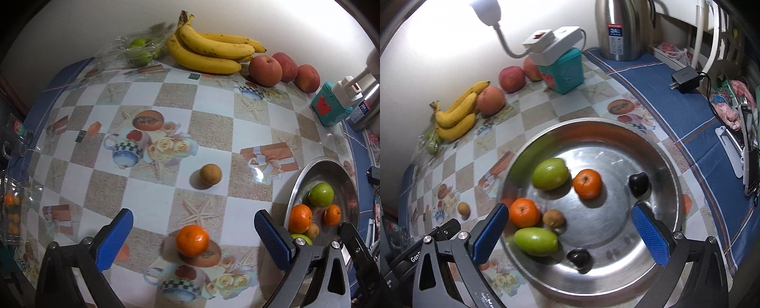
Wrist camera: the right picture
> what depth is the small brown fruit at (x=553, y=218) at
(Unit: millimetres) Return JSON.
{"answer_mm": 165}
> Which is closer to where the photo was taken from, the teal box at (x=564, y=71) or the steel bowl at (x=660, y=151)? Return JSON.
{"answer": "steel bowl"}
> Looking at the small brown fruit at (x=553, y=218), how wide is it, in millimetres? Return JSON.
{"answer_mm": 26}
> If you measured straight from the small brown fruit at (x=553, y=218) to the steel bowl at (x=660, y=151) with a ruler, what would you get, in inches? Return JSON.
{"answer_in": 6.2}
